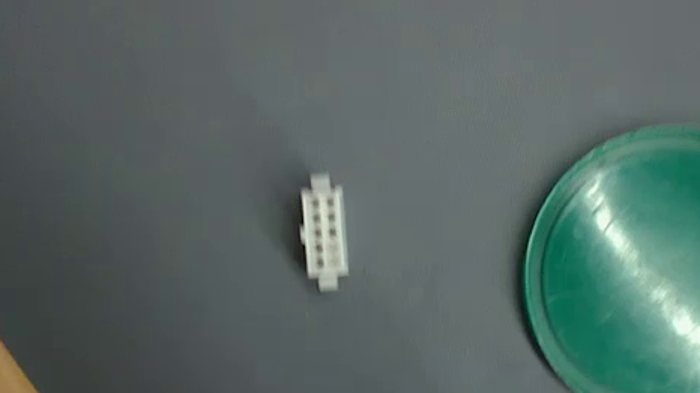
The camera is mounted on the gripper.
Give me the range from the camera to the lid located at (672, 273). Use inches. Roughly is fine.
11in
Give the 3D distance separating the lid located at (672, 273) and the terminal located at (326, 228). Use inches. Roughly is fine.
4in
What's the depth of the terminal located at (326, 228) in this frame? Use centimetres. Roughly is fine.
24cm
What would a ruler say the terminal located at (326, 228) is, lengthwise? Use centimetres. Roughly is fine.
3cm
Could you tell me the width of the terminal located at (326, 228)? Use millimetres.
12mm
